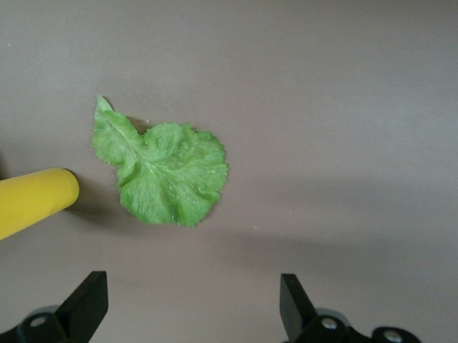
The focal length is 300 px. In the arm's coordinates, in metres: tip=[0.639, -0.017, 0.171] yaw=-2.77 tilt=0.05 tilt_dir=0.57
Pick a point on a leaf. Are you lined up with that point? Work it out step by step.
Leaf: pixel (172, 167)
Spot straight below the gripper: (211, 207)
Gap right in the picture ≈ -0.042 m
Gap up in the picture ≈ 0.046 m
Picture right, in the arm's axes = (cos(yaw), sin(yaw)) = (cos(-2.77), sin(-2.77)) = (-0.932, -0.363)
Picture up, in the arm's axes = (-sin(yaw), cos(yaw)) = (0.363, -0.932)
Move = gap right × picture right + gap up × picture up = -0.042 × (-0.932, -0.363) + 0.046 × (0.363, -0.932) = (0.056, -0.028) m
New position = tip + move = (0.639, -0.017) + (0.056, -0.028) = (0.695, -0.045) m
Length of the move = √(0.056² + (-0.028)²) = 0.063 m
Lined up (within 0.02 m)? 0.063 ≥ 0.02, so no
